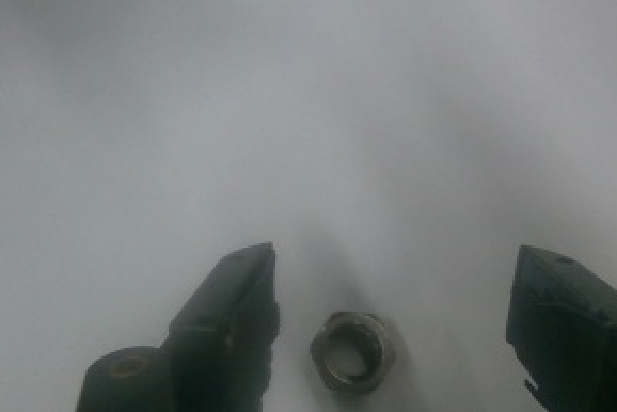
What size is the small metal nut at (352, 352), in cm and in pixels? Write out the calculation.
True size ≈ 2.3 cm
Edge pixels: (310, 352), (393, 352)
Size in the image = 393 - 310 = 83 px
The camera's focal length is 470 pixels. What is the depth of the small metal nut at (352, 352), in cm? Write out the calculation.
Distance from the camera = focal length * true size / size in the image = 470 * 2.3 / 83 = 13.0 cm
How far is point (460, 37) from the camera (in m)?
0.157
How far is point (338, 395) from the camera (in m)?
0.135
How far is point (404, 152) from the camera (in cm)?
15.0
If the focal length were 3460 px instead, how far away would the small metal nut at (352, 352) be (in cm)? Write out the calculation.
Distance from the camera = focal length * true size / size in the image = 3460 * 2.3 / 83 = 95.9 cm
